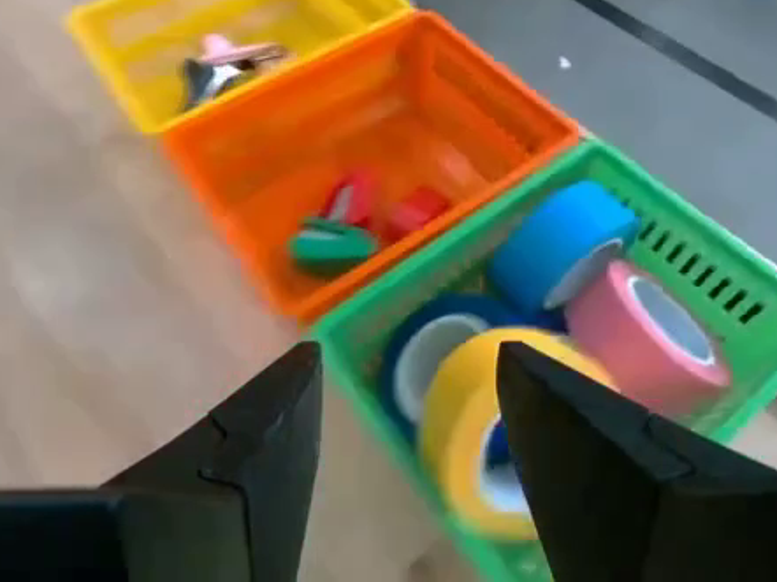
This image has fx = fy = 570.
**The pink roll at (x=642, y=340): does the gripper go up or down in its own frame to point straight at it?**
Down

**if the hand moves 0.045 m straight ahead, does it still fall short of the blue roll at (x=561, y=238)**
Yes

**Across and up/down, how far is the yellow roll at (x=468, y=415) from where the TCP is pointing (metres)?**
0.018 m to the right and 0.041 m down

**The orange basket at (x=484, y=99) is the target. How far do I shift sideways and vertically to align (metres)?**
0.047 m to the right and 0.034 m up

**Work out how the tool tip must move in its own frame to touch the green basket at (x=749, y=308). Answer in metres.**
0.131 m to the right, 0.033 m down and 0.095 m forward

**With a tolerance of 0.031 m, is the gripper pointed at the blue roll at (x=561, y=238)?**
No

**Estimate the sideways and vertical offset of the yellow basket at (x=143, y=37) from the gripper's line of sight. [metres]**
0.140 m to the left and 0.064 m up

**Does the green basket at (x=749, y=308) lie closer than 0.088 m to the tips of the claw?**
No

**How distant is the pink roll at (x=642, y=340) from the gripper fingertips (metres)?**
Approx. 0.123 m

